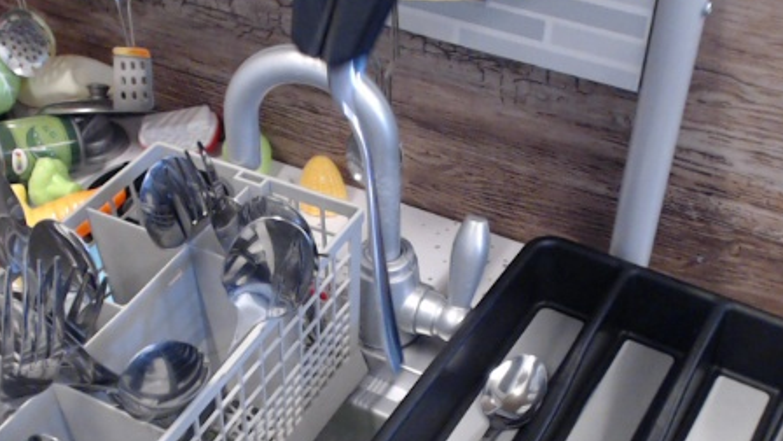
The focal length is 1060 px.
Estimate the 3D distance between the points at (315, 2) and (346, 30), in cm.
1.5
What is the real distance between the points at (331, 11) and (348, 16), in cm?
2.7
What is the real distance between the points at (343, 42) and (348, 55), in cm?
0.5
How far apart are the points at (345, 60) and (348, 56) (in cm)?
0.2
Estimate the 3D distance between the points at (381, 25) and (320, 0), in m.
0.026
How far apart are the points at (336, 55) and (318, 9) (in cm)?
1.8
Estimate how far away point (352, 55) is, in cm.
37.9
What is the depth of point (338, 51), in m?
0.379
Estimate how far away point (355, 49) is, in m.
0.378
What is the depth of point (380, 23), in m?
0.394
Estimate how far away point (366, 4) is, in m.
0.370
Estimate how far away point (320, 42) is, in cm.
40.0
